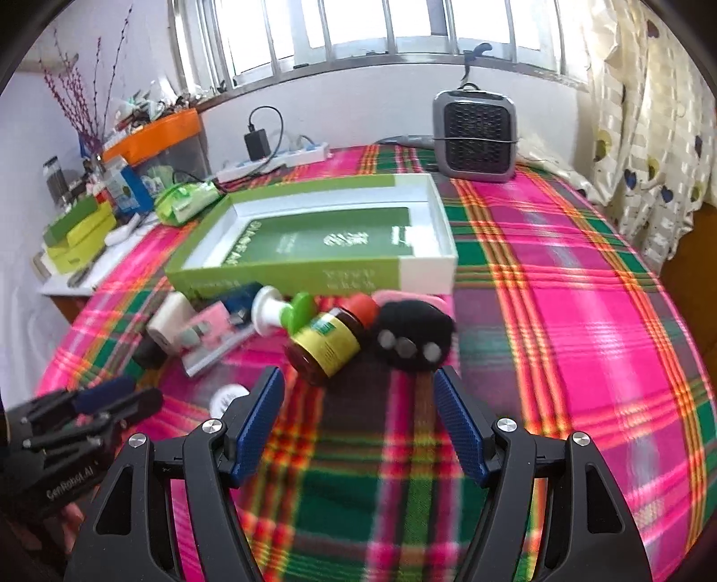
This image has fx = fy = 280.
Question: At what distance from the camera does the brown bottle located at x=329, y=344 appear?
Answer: Its depth is about 13.9 centimeters.

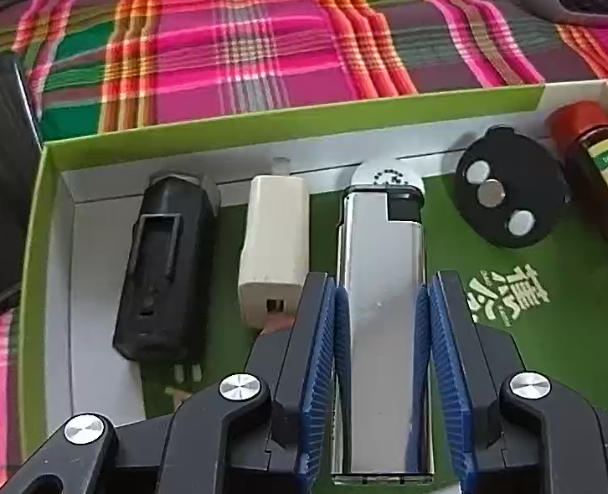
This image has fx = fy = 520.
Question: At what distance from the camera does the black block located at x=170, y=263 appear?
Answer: Its depth is about 15.7 centimeters.

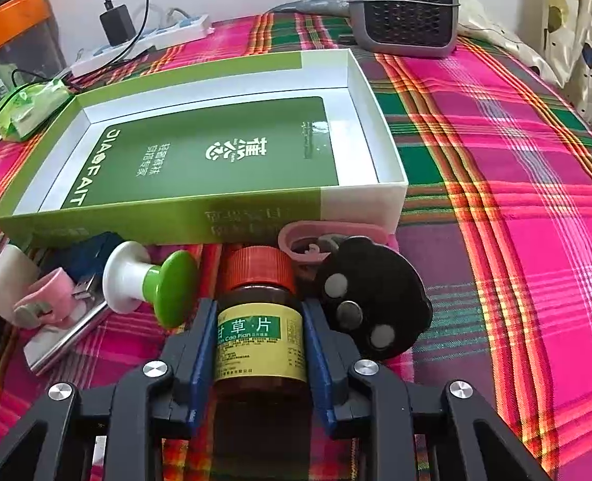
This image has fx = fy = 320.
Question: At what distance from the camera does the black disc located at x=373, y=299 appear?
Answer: Its depth is about 11.2 centimeters.

